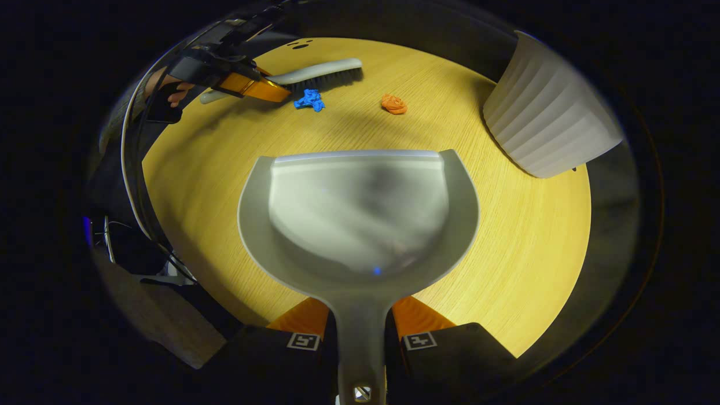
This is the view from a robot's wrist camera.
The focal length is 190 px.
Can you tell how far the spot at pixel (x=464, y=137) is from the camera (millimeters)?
Approximately 219 mm

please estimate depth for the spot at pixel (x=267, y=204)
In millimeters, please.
Approximately 176 mm

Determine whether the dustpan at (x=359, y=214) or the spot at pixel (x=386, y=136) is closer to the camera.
The dustpan at (x=359, y=214)

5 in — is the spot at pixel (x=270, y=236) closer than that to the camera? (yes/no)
No

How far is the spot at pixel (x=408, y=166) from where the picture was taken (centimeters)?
Approximately 18.3 cm

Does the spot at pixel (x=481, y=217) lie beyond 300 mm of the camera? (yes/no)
No

